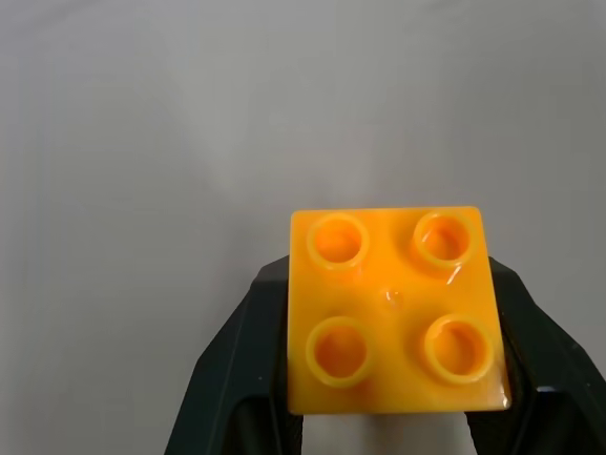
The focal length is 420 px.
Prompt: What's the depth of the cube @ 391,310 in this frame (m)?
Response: 0.067 meters

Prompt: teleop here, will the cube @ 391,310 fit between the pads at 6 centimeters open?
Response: yes

